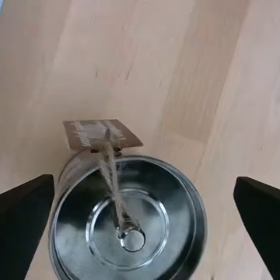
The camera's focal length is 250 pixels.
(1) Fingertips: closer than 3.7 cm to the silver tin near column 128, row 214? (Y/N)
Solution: Y
